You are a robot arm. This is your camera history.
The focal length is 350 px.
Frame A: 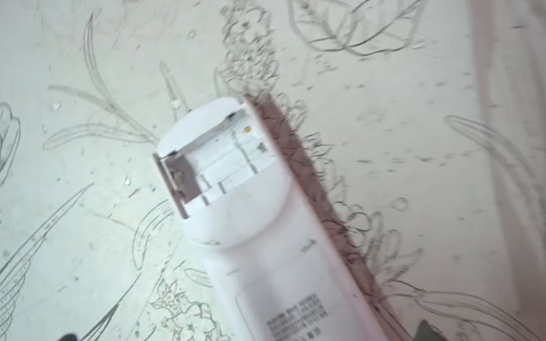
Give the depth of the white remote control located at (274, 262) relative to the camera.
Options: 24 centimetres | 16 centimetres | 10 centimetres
16 centimetres

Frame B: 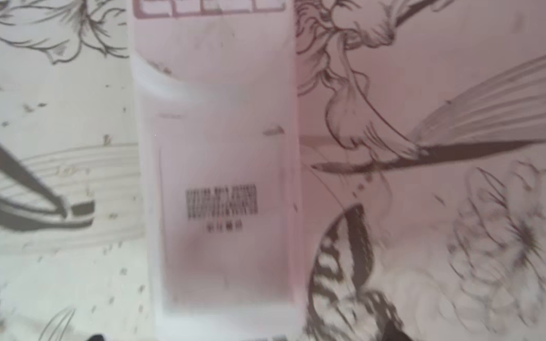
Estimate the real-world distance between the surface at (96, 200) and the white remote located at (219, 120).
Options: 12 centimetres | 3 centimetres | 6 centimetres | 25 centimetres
6 centimetres

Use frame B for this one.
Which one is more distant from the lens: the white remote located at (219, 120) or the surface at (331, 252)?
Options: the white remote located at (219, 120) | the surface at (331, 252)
the surface at (331, 252)

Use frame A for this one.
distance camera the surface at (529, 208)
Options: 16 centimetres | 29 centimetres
16 centimetres

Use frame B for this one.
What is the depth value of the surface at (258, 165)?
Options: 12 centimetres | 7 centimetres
12 centimetres

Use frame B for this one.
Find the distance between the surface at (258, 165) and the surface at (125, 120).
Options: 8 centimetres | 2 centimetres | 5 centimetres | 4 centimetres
5 centimetres

